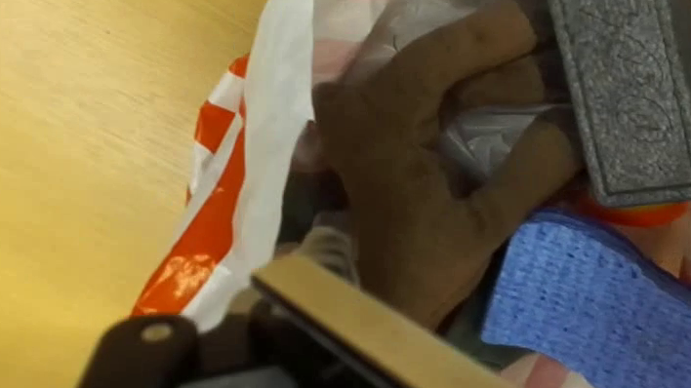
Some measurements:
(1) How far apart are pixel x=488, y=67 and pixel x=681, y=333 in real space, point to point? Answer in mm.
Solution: 138
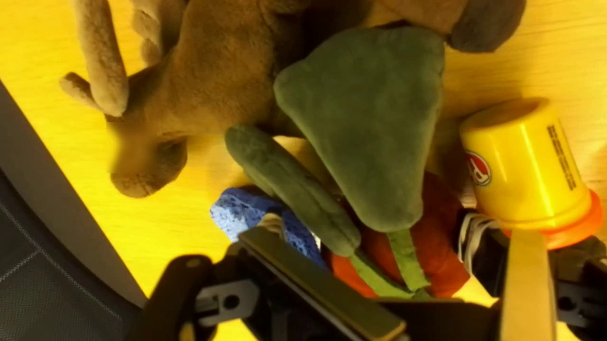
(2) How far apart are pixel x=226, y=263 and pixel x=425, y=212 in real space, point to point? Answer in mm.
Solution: 95
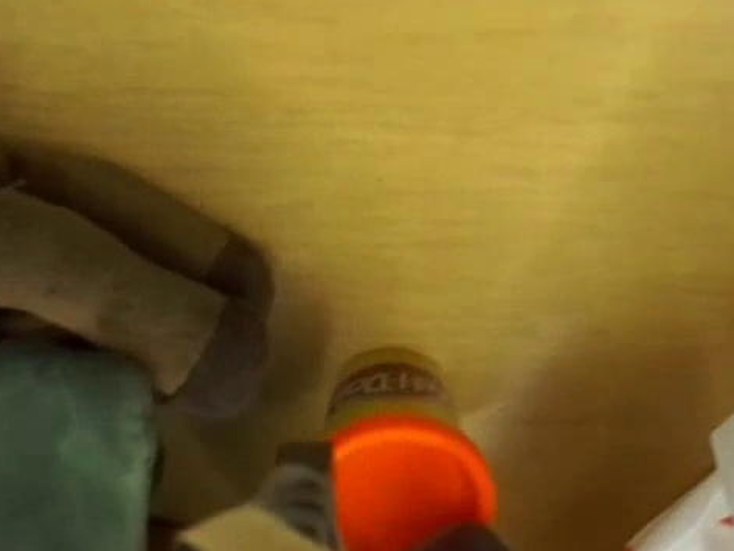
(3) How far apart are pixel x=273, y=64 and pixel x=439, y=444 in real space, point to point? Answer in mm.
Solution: 108
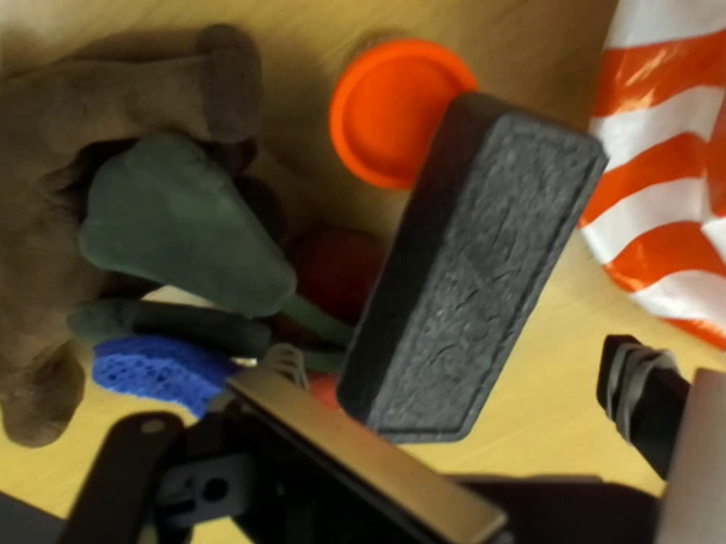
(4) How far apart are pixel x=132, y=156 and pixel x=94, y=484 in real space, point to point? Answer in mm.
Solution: 131
